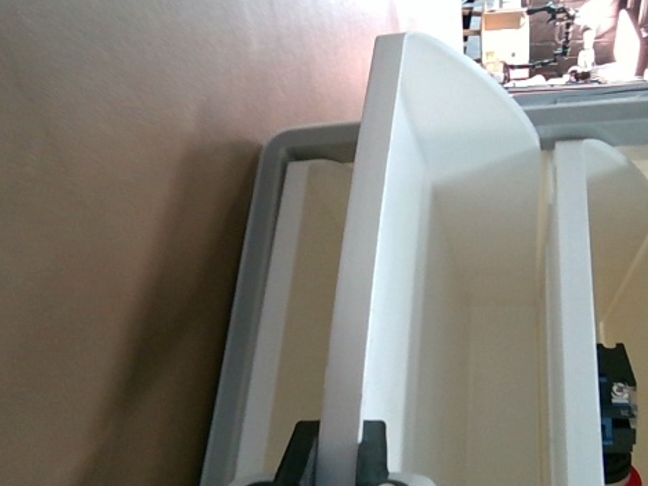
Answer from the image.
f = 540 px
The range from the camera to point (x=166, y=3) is eight inches.
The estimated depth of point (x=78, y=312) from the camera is seven inches.
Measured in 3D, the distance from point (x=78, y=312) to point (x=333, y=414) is three inches.
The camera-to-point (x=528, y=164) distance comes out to ten inches.
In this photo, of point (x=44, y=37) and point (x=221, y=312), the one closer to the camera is point (x=44, y=37).
